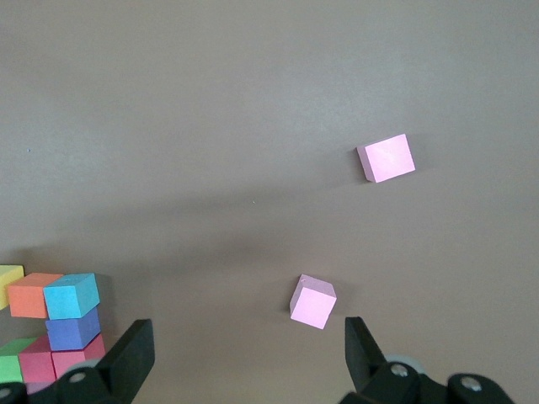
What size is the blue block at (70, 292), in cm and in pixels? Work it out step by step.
Actual size ≈ 7.9 cm
Edge pixels: (67, 276), (76, 318)
Size in pixels = √((76 − 67)² + (318 − 276)²) = 43 px
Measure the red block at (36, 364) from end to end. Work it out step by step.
Actual size ≈ 6.9 cm
Edge pixels: (32, 343), (40, 381)
Size in pixels = √((40 − 32)² + (381 − 343)²) = 39 px
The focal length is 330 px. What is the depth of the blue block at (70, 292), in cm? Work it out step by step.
Depth = focal length × actual size ÷ size in pixels = 330 × 7.9 ÷ 43 = 60.6 cm
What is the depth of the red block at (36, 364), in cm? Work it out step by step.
Depth = focal length × actual size ÷ size in pixels = 330 × 6.9 ÷ 39 = 58.4 cm
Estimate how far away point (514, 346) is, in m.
0.597
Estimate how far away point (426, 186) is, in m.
0.557
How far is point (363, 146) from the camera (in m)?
0.510
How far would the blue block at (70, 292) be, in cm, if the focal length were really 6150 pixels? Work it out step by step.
Depth = focal length × actual size ÷ size in pixels = 6150 × 7.9 ÷ 43 = 1129.9 cm
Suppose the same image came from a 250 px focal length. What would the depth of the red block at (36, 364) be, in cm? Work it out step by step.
Depth = focal length × actual size ÷ size in pixels = 250 × 6.9 ÷ 39 = 44.2 cm
